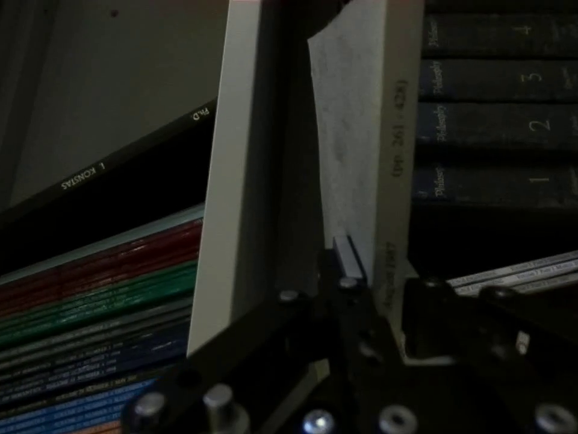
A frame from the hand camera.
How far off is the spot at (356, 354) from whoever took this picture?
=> Depth: 9.3 cm.
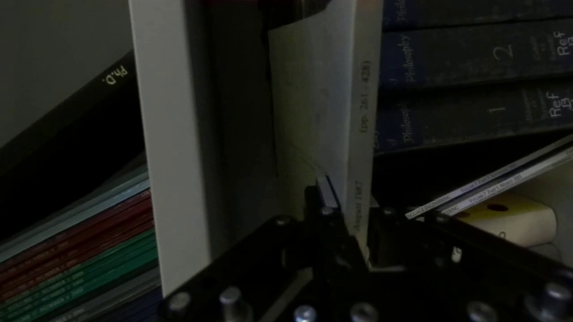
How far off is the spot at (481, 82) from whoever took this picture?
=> Depth: 25.1 cm.
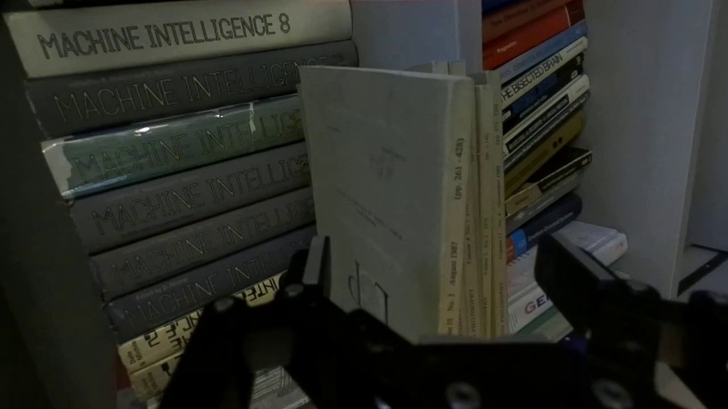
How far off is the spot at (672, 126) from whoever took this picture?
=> Depth: 52.8 cm.
